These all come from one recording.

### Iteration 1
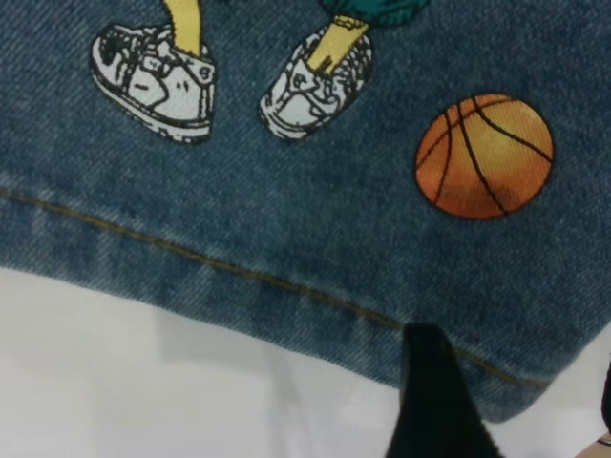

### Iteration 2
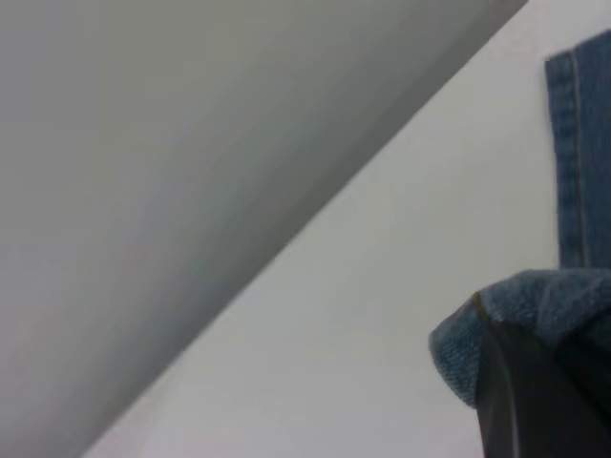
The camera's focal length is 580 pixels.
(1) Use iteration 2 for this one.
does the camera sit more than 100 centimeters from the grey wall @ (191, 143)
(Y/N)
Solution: N
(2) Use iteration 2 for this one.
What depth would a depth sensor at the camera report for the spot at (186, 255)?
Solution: About 53.4 centimeters from the camera.
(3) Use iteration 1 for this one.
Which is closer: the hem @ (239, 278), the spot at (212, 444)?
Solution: Going with the hem @ (239, 278).
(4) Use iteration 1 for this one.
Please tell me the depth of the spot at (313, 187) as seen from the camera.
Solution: The spot at (313, 187) sits about 13.5 centimeters away.
